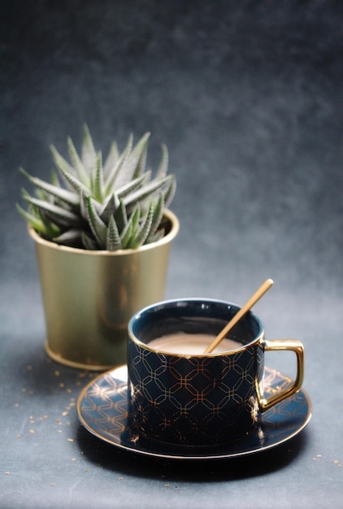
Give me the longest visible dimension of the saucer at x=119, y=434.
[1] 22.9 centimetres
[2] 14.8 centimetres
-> 2
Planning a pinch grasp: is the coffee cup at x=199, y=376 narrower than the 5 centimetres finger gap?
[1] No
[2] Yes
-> 1
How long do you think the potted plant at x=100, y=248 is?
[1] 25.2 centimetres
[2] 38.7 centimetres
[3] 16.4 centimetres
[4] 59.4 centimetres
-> 3
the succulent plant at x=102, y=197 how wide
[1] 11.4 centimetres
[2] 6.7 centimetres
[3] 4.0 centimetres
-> 1
